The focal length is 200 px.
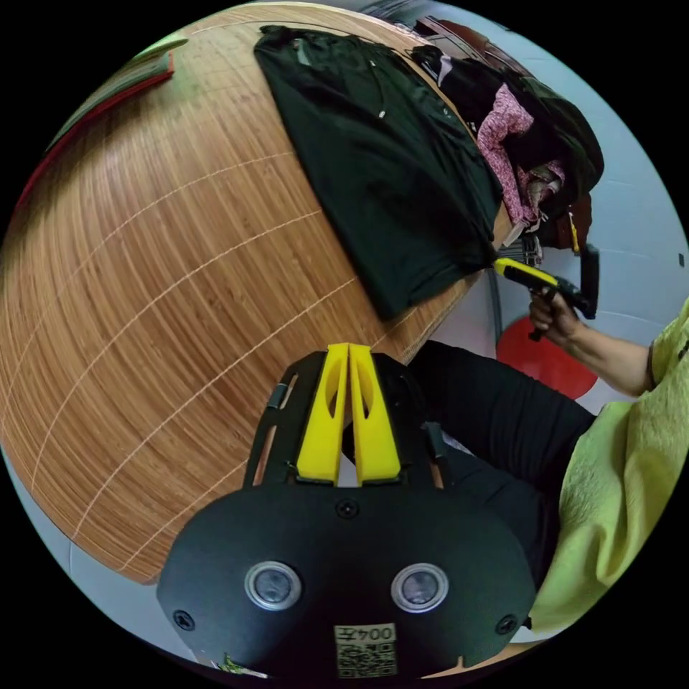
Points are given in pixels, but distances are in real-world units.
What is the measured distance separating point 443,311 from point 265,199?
303mm

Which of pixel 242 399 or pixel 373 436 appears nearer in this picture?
pixel 373 436

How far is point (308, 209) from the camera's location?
0.174 metres

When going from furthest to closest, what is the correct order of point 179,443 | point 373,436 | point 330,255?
point 330,255, point 179,443, point 373,436

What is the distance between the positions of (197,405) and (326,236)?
20.3cm

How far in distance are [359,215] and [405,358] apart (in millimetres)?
194

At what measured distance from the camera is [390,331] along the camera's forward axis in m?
0.256

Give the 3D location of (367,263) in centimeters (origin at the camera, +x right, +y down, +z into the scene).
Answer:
(2.4, -9.8, 21.1)

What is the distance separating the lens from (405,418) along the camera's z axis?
79mm

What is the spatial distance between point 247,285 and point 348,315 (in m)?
0.108

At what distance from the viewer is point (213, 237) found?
0.432 ft

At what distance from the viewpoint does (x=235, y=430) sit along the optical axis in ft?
0.533

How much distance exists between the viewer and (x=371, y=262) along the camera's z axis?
0.215 m

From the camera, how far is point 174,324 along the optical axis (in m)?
0.125

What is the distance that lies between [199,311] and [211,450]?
12.6 centimetres

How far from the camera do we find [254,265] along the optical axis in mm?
156

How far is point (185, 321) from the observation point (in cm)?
13.0

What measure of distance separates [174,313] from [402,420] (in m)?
0.176

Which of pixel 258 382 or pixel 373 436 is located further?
pixel 258 382

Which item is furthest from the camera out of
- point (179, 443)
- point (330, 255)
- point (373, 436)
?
point (330, 255)

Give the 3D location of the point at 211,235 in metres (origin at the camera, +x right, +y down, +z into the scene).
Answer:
(-0.113, -0.098, 0.130)

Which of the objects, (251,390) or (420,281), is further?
(420,281)

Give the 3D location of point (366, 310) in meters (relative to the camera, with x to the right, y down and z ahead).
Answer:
(0.023, -0.049, 0.230)
